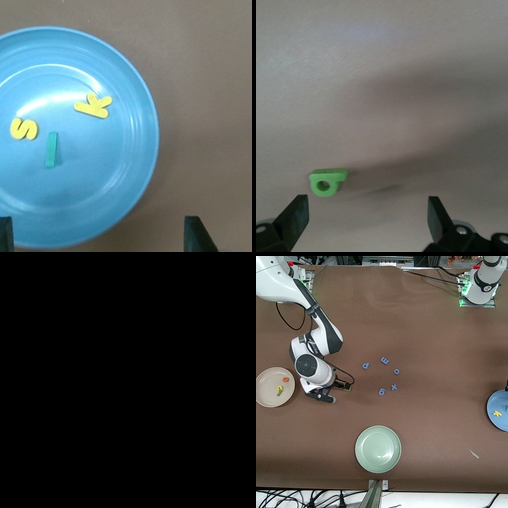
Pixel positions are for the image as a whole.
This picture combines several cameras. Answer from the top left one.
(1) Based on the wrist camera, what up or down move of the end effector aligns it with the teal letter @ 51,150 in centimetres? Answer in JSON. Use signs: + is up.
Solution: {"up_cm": 2}
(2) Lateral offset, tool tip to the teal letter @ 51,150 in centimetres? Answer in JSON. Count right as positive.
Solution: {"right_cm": -5}
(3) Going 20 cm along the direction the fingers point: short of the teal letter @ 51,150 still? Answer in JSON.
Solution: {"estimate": false}
